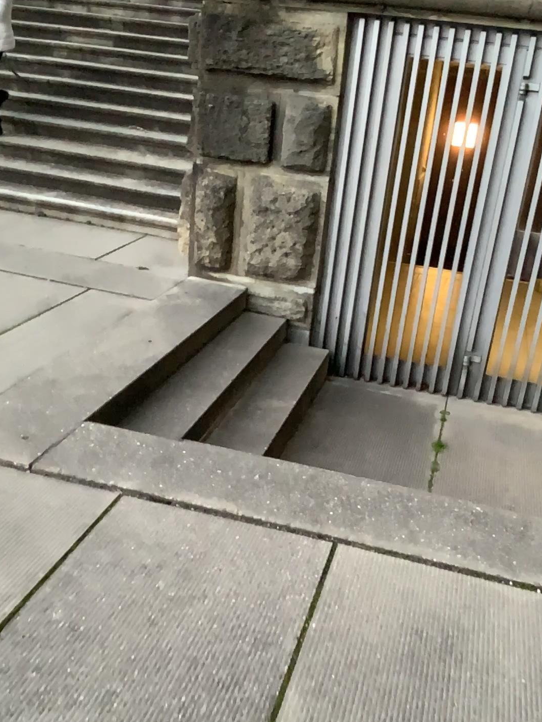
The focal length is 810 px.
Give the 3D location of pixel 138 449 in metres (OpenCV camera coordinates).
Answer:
(-0.49, 0.33, 2.99)

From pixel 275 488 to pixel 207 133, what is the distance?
284cm

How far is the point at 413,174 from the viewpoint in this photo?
4.79 meters

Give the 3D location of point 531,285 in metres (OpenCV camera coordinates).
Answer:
(1.55, -0.45, 4.82)

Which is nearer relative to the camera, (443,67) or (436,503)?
(436,503)

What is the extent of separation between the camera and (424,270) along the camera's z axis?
4967 mm

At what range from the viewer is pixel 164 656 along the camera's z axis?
203 centimetres

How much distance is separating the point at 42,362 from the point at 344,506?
5.51 feet

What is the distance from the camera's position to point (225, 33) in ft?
15.6

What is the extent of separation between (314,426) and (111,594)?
8.03ft

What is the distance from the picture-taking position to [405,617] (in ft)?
7.43

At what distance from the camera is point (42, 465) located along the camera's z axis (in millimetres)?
2859

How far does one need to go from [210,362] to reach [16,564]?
6.95 ft

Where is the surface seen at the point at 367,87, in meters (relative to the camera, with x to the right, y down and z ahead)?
(0.56, -1.57, 4.72)

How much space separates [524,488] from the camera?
408 centimetres

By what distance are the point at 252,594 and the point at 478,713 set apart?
694mm

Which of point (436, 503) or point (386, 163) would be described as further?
point (386, 163)

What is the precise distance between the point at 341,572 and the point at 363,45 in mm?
3296

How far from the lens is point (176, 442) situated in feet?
10.2

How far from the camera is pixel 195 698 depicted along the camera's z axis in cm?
190
